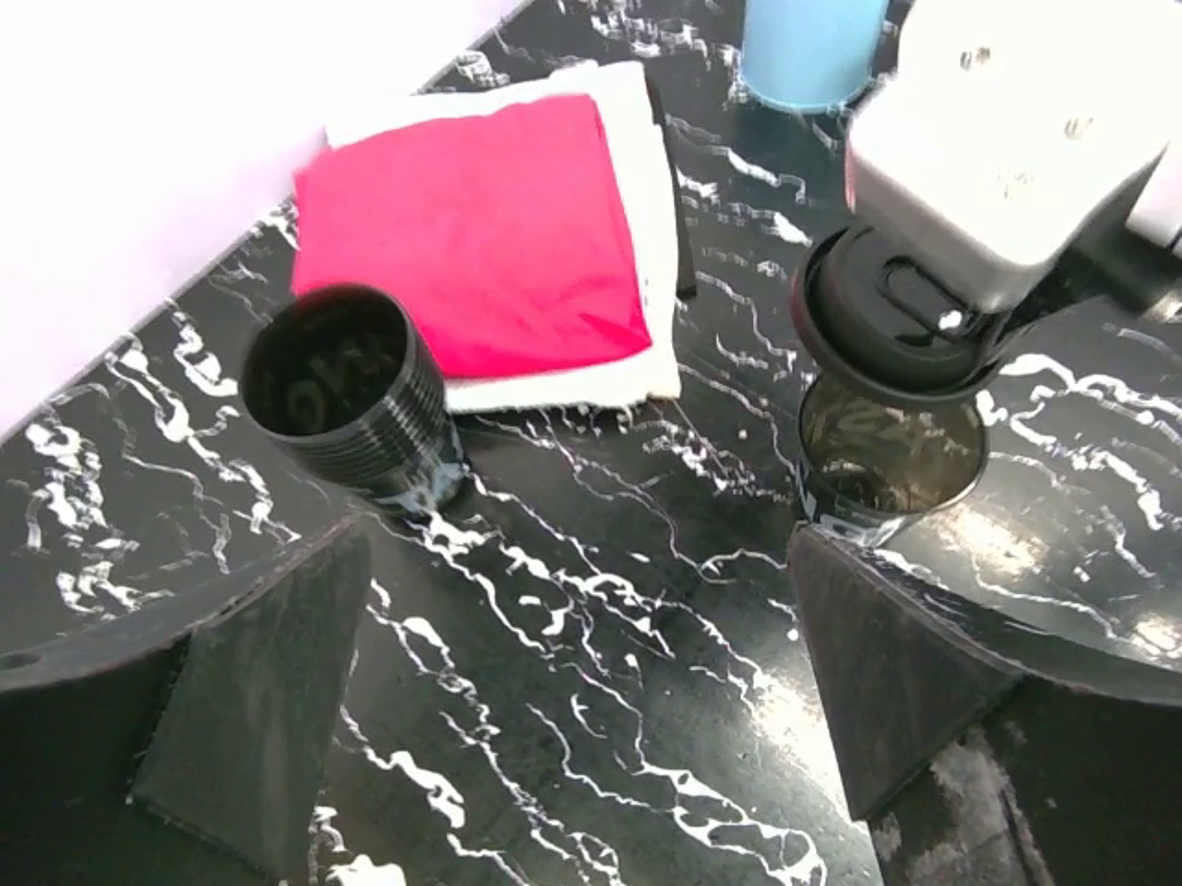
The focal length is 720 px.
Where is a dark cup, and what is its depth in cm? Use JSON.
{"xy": [880, 466], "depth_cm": 33.1}
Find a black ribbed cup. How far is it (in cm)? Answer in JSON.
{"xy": [342, 383], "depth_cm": 40.2}
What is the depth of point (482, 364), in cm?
43.5
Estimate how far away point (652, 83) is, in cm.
58.6
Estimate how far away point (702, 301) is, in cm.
50.0
